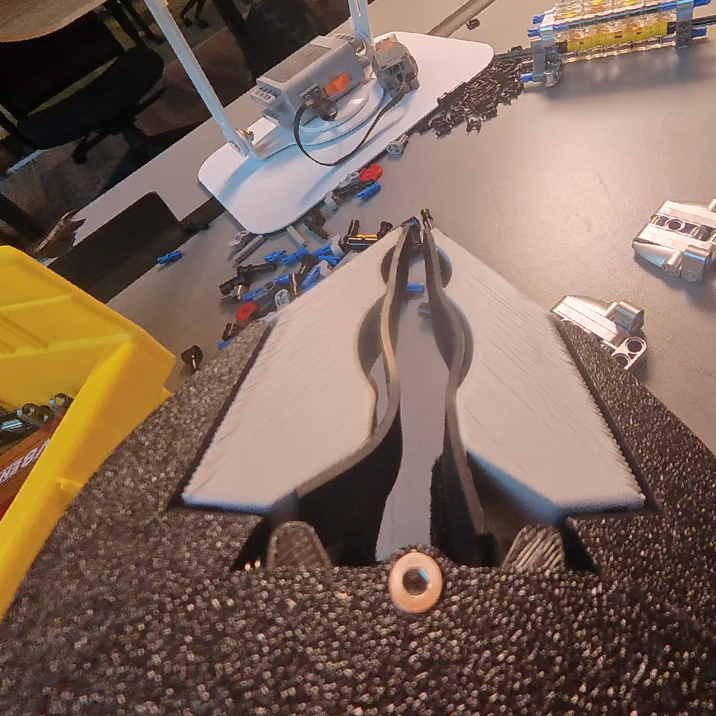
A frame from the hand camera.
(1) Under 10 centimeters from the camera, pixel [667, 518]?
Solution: yes
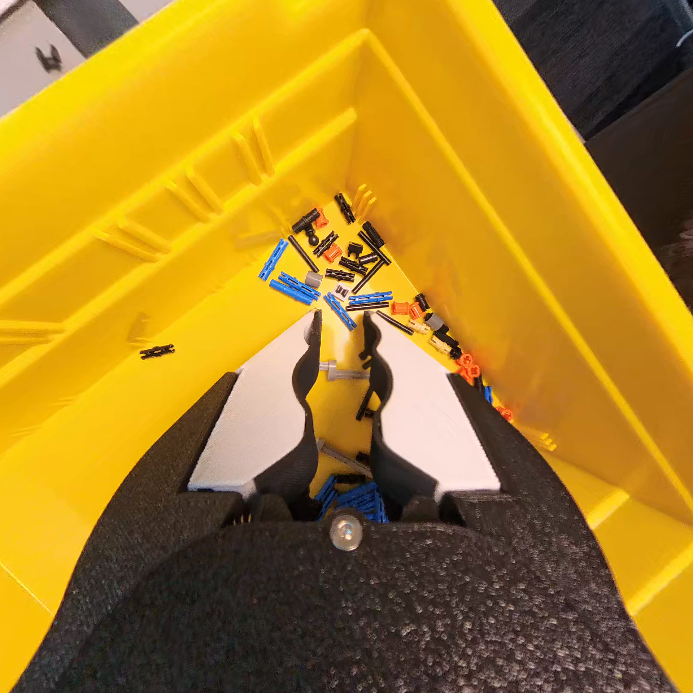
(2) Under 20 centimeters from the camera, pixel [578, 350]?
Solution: yes
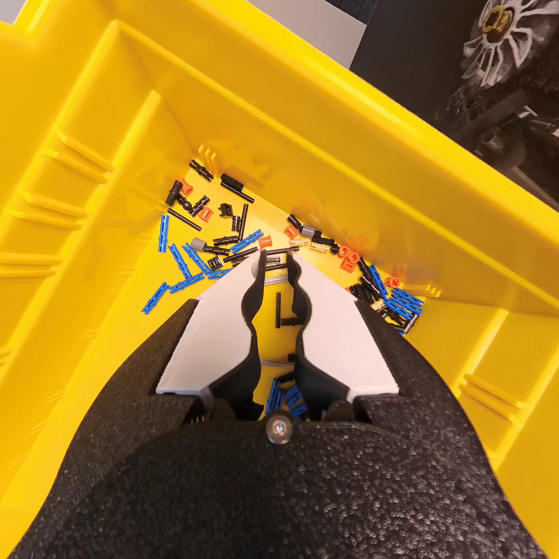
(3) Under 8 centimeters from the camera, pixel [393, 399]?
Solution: yes
